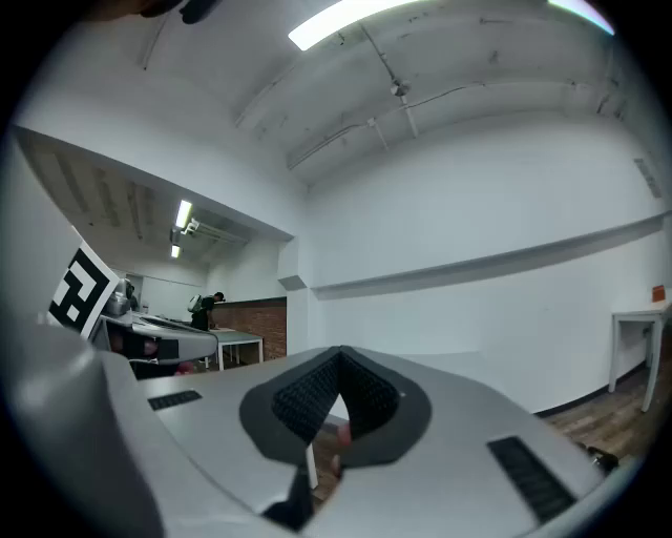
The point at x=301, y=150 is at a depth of 2.0 meters.
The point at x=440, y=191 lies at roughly 1.3 meters from the camera.
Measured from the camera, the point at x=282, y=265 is 2.1 meters away.
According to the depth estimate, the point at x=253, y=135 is 1.6 meters from the camera.
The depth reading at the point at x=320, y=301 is 2.0 meters.
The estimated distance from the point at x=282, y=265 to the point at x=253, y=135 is 1.9 meters.
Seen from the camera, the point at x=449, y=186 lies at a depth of 1.2 meters.
